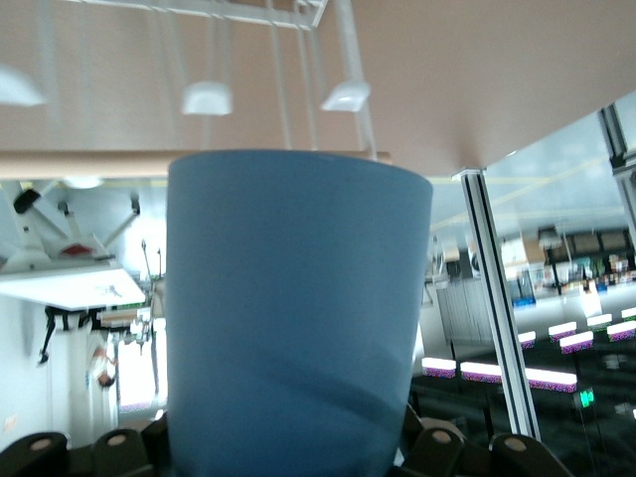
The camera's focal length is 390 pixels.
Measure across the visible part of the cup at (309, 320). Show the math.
True size ≈ 6.9 cm
Endpoints: (164, 307), (416, 330)
Size in the image = √((416 − 164)² + (330 − 307)²) = 253 px
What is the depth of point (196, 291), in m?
0.09
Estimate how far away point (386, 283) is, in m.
0.10
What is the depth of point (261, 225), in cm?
8.5
